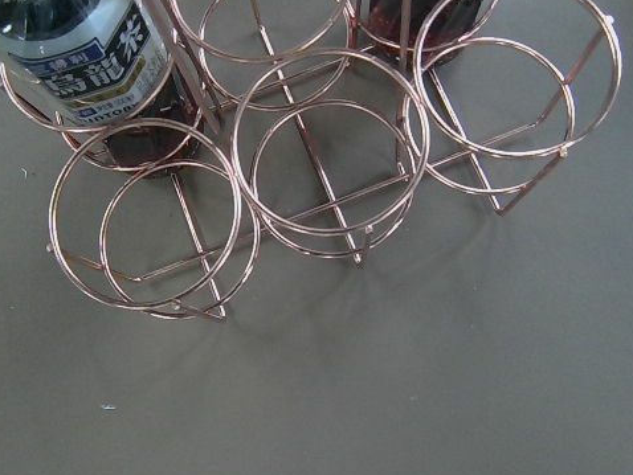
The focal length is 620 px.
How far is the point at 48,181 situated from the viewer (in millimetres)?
397

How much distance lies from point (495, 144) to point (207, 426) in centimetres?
24.5

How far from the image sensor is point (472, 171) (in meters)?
0.385

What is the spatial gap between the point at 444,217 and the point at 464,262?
0.098ft

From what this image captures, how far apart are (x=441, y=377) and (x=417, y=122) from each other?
0.158 m

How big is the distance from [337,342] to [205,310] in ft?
0.263

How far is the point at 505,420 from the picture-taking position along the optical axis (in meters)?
0.355

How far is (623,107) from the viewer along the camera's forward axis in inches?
15.28

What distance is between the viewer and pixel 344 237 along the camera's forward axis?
0.381 meters

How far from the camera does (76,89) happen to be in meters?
0.249

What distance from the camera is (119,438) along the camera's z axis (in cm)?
36.2

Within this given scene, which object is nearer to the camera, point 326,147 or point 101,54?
point 101,54

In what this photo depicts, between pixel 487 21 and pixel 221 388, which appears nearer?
pixel 221 388

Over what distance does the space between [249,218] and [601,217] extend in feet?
0.693

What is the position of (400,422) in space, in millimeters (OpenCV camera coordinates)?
(49, 107, 357)

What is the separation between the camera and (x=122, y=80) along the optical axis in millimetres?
257

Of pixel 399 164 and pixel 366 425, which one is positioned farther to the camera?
pixel 399 164

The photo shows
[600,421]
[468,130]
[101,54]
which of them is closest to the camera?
[101,54]

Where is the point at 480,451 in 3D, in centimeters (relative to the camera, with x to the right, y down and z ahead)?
(9.3, 12.2, 35.2)

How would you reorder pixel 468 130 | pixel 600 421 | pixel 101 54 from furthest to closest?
pixel 468 130, pixel 600 421, pixel 101 54

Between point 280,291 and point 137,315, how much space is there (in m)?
0.090

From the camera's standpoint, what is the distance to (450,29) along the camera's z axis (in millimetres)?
342

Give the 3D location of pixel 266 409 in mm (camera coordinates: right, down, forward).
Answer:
(-29, 102, 362)
